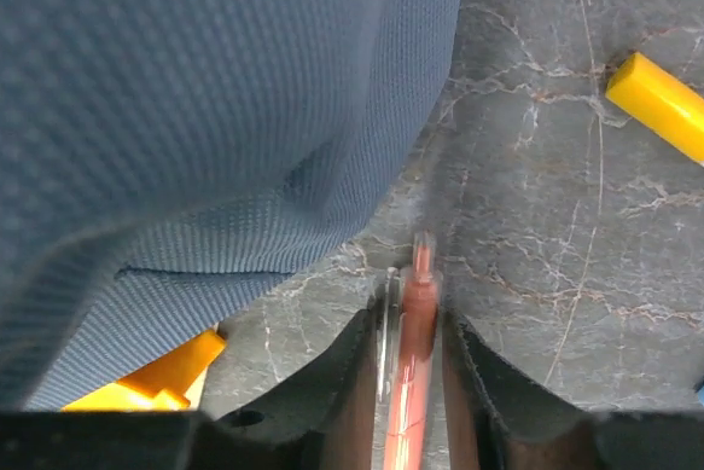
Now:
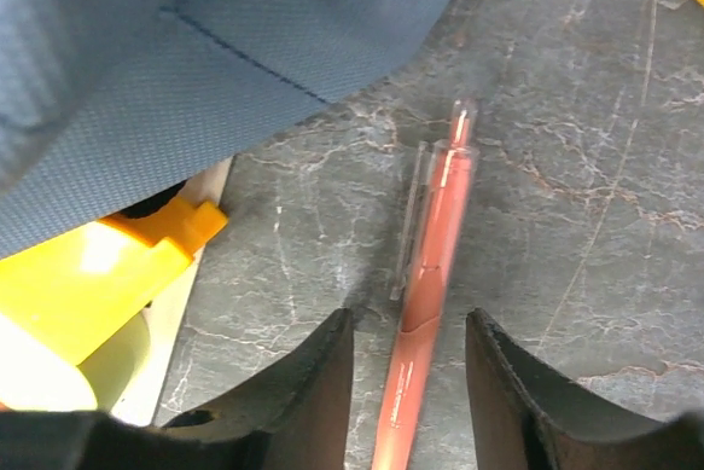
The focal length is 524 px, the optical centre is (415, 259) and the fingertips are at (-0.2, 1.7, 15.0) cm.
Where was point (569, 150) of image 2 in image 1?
[532, 260]
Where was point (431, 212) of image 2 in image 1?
[404, 334]
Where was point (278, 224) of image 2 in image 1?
[268, 342]
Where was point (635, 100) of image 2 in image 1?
[592, 211]
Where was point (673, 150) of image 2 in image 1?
[635, 251]
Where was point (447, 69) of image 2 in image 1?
[407, 200]
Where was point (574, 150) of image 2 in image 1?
[536, 259]
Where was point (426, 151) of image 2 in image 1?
[395, 275]
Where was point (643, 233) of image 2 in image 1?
[614, 327]
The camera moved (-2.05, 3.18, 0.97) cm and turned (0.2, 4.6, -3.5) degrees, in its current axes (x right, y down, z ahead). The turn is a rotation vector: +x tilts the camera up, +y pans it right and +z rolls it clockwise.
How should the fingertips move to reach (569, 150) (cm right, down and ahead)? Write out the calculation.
Same point in image 1: (532, 260)
Lens distortion: small
Corrected for the turn = (532, 260) rotated by (-0.2, -4.6, 3.5) degrees = (488, 268)
Parallax in y = 268 - 150 = 118 px
Pixels from centre = 268 - 259 = 9 px
Depth = (focal length * move down - pixels from centre * move ahead) / parallax = (524 * 3.18 - 9 * 0.97) / 118 = (1666.32 - 8.73) / 118 = 1657.59 / 118 = 14.0 cm
Right of the camera = (x - centre x) * depth / focal length = (569 - 415) * 14.0 / 524 = 4.1 cm
Down from the camera = (y - centre y) * depth / focal length = (150 - 259) * 14.0 / 524 = -2.9 cm
From the fingertips = (right, down, depth) - fingertips = (4.1, -2.9, 14.0) - (-0.2, 1.7, 15.0) = (4.3, -4.6, -1.0) cm
Between the fingers? no
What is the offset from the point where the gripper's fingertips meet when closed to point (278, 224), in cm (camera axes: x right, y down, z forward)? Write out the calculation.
Same point in image 1: (268, 342)
Lens distortion: small
Corrected for the turn = (268, 342) rotated by (-0.2, -4.6, 3.5) degrees = (216, 335)
Parallax in y = 335 - 224 = 111 px
Pixels from centre = 335 - 259 = 76 px
Depth = (focal length * move down - pixels from centre * move ahead) / parallax = (524 * 3.18 - 76 * 0.97) / 111 = (1666.32 - 73.72) / 111 = 1592.6 / 111 = 14.3 cm
Right of the camera = (x - centre x) * depth / focal length = (278 - 415) * 14.3 / 524 = -3.7 cm
Down from the camera = (y - centre y) * depth / focal length = (224 - 259) * 14.3 / 524 = -1.0 cm
From the fingertips = (right, down, depth) - fingertips = (-3.7, -1.0, 14.3) - (-0.2, 1.7, 15.0) = (-3.5, -2.7, -0.7) cm
Between the fingers? no
